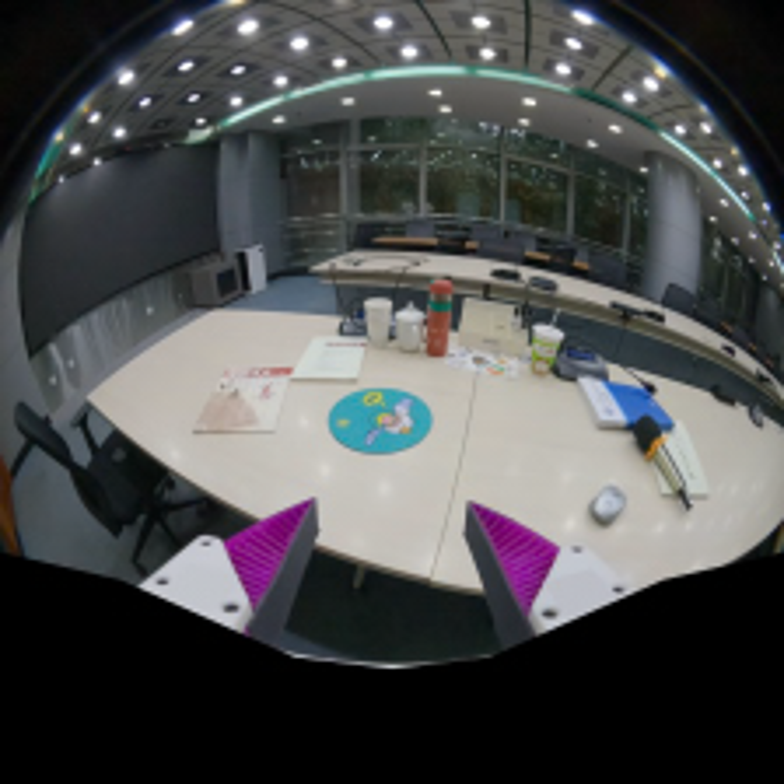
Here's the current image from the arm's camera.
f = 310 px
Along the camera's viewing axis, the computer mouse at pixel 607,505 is forty centimetres out.
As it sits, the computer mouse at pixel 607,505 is three centimetres tall.
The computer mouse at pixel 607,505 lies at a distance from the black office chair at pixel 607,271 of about three hundred twelve centimetres.
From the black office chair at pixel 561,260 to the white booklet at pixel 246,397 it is three hundred eight centimetres.
